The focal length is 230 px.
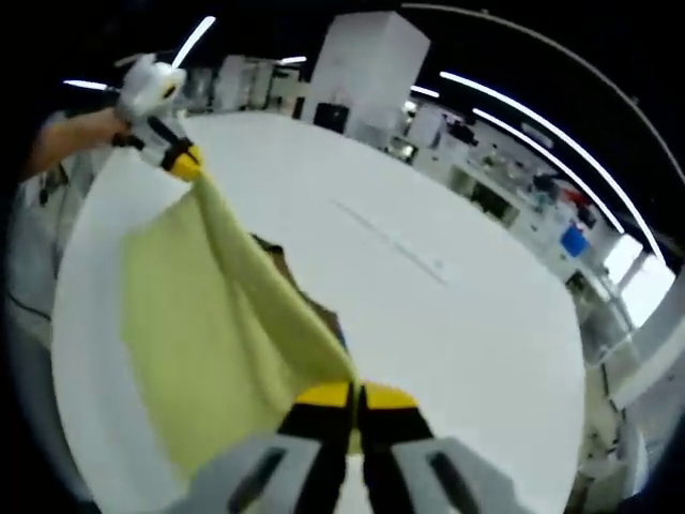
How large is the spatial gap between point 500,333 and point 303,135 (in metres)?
1.028

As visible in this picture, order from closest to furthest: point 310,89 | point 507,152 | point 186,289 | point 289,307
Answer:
point 289,307 < point 186,289 < point 310,89 < point 507,152

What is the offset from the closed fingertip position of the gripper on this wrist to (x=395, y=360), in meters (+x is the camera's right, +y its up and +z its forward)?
(0.034, -0.032, 0.093)

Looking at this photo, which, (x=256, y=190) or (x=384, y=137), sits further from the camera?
(x=384, y=137)

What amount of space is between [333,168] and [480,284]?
0.486 m

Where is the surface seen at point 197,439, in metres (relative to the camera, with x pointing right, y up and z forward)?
(-0.112, -0.118, 0.101)

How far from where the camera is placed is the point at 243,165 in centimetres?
46.6

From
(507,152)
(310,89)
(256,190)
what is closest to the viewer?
(256,190)

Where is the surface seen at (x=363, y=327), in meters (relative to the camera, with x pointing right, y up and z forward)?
(0.012, -0.054, 0.240)

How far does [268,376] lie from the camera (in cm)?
14.7

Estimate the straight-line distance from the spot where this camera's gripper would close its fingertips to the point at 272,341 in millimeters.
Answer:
75

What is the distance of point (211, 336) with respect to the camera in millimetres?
163

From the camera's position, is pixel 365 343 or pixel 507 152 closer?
pixel 365 343

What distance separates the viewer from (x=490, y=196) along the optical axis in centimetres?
256.3

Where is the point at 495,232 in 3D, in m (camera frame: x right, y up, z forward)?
(0.484, 0.150, 0.639)

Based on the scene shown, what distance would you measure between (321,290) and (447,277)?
0.221m

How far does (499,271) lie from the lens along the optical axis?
0.447 metres

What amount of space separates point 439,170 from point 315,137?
155.2 centimetres

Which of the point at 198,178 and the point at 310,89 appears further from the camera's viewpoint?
the point at 310,89

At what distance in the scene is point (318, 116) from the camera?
7.138 ft

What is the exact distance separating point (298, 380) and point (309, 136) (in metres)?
1.030

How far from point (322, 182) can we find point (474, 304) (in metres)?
0.413

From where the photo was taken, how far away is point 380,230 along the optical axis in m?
0.397

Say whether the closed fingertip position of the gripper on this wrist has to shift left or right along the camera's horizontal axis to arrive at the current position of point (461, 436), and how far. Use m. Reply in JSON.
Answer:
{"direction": "right", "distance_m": 0.102}

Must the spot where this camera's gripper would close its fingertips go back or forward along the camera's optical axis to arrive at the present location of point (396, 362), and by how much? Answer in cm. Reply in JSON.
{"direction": "forward", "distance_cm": 9.1}

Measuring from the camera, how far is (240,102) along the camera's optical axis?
12.546ft

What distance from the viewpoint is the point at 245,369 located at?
155 mm
